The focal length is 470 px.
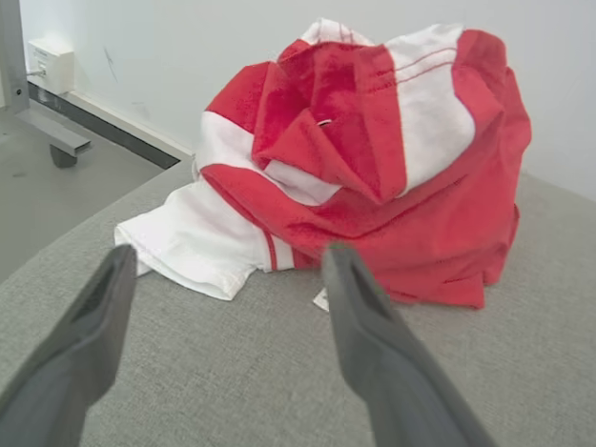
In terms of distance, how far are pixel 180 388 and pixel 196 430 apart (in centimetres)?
2.2

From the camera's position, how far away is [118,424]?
0.202 metres

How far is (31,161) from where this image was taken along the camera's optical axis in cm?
83.6

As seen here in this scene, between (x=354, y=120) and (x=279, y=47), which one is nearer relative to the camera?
(x=354, y=120)

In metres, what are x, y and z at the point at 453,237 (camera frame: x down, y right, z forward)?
(0.008, 0.078, 0.252)

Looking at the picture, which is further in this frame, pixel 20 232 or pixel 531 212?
pixel 20 232

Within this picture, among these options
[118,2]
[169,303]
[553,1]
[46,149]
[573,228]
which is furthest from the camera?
[46,149]

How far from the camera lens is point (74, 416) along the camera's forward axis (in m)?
0.070

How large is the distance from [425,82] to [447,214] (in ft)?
0.255

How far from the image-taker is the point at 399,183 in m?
0.204

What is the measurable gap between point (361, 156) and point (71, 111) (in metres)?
0.896

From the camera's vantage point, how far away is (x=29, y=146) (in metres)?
0.865

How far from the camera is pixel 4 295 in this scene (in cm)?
24.9

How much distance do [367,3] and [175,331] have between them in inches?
21.84

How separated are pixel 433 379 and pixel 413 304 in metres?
0.220

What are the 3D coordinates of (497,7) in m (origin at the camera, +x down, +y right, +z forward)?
(-0.255, 0.232, 0.593)

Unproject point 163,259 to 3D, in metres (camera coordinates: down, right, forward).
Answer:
(0.021, -0.077, 0.258)

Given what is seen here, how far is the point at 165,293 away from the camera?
0.257 metres

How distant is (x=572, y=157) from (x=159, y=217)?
0.563m

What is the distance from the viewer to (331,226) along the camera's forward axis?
0.795 feet

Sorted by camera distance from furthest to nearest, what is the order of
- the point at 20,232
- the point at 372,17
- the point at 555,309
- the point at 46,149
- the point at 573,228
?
1. the point at 46,149
2. the point at 20,232
3. the point at 372,17
4. the point at 573,228
5. the point at 555,309

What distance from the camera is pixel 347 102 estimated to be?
248 millimetres

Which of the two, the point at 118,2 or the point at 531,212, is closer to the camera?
the point at 531,212
